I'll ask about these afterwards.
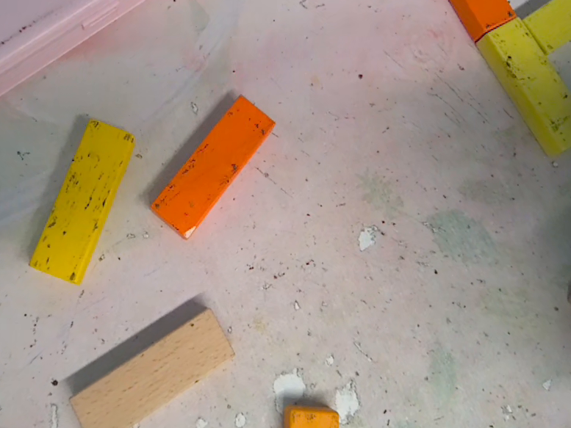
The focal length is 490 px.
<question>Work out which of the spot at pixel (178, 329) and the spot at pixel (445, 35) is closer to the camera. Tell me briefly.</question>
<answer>The spot at pixel (178, 329) is closer to the camera.</answer>
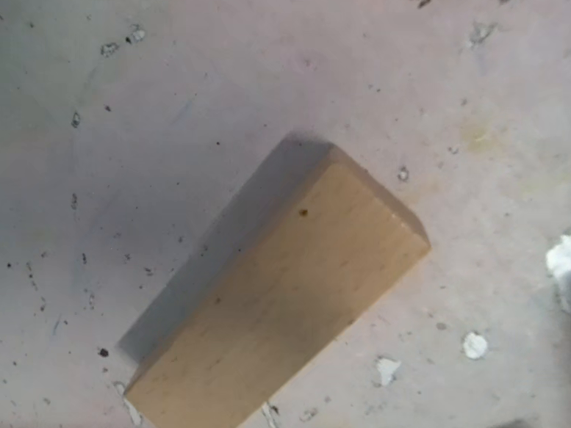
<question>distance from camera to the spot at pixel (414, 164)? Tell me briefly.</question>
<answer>Its depth is about 0.123m.</answer>
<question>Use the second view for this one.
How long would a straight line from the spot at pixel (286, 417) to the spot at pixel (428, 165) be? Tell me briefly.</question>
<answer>It's about 0.082m.</answer>
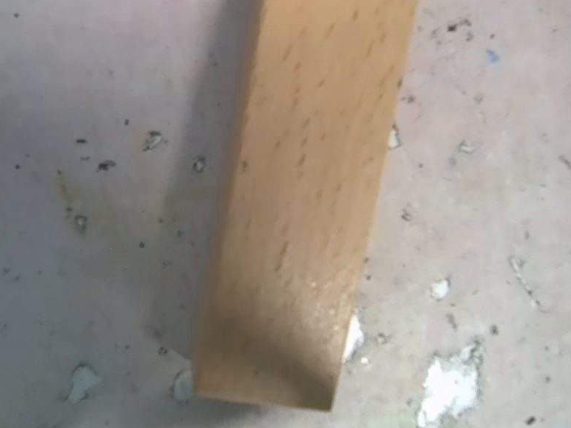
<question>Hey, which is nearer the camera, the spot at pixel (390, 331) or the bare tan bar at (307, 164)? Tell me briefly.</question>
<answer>The bare tan bar at (307, 164).</answer>
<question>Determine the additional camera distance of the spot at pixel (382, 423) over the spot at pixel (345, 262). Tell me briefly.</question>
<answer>0.025m behind.</answer>
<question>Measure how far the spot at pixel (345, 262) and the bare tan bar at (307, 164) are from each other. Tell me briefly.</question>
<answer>They're about 0.020m apart.</answer>
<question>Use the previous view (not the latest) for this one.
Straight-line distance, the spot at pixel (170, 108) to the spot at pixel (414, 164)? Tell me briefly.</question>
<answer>Looks like 0.062m.</answer>
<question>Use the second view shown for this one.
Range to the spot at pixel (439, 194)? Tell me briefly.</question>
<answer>Roughly 0.125m.</answer>
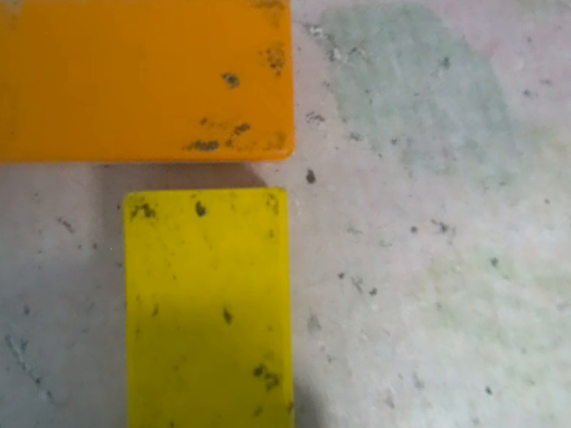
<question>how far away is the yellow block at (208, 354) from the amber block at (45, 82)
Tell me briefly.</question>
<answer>I get 0.052m.</answer>
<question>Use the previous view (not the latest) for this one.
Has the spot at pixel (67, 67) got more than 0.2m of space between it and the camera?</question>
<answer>nope</answer>
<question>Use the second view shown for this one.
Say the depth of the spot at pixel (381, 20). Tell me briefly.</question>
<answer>Looks like 0.111m.</answer>
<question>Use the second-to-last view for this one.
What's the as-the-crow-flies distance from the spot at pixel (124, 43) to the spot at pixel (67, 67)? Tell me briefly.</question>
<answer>Approximately 0.012m.</answer>
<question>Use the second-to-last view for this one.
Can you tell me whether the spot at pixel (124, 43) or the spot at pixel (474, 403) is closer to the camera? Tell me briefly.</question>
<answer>The closer one is the spot at pixel (124, 43).</answer>
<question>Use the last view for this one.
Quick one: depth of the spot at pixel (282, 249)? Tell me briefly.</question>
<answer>Somewhere near 0.087m.</answer>
